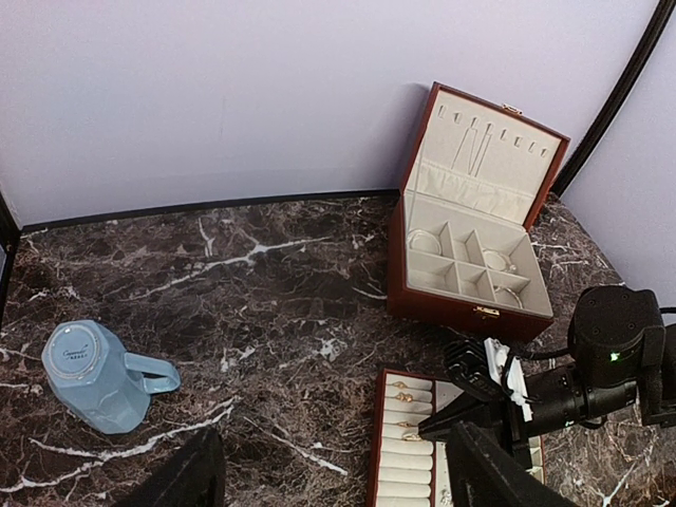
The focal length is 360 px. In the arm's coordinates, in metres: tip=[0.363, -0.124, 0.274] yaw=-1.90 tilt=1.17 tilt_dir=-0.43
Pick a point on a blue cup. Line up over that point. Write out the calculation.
Blue cup: at (93, 375)
Going straight down, the gripper lands at: (271, 499)
Error right in the image ~ -0.149 m
Error up in the image ~ 0.062 m
Image right, in the arm's axes = (cos(yaw), sin(yaw)) = (cos(-1.90), sin(-1.90)) = (-0.323, -0.946)
Image up, in the arm's axes = (-sin(yaw), cos(yaw)) = (0.946, -0.323)
Move = error right * image right + error up * image up = -0.149 * (-0.323, -0.946) + 0.062 * (0.946, -0.323) = (0.107, 0.121) m
Goal = tip + move = (0.363, -0.124) + (0.107, 0.121) = (0.470, -0.003) m
Distance to move = sqrt(0.107**2 + 0.121**2) = 0.162 m
Lined up before the move (within 0.02 m)? 0.162 >= 0.02, so no
